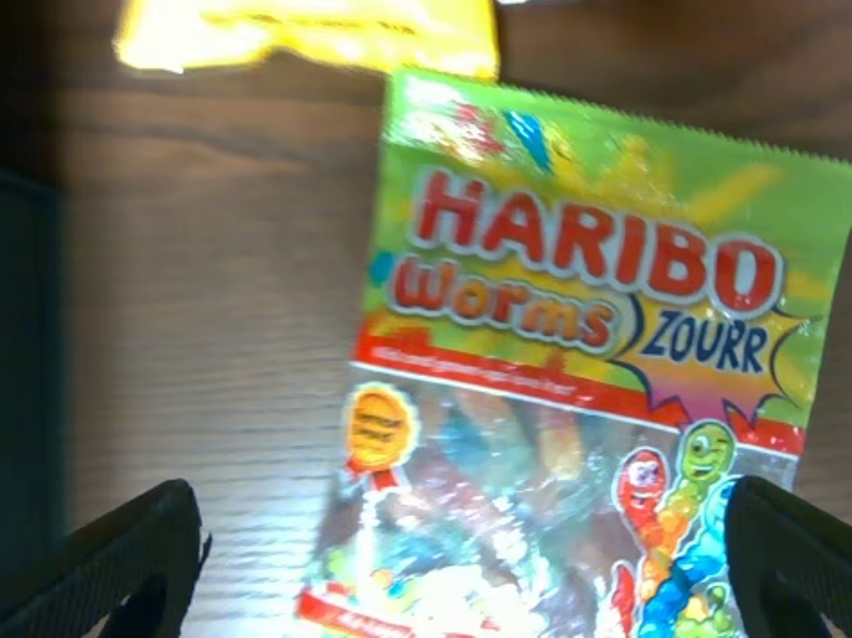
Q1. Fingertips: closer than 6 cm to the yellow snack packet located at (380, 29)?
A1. Nope

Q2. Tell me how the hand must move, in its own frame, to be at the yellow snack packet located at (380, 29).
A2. Left by 2.2 cm / up by 7.6 cm / forward by 11.6 cm

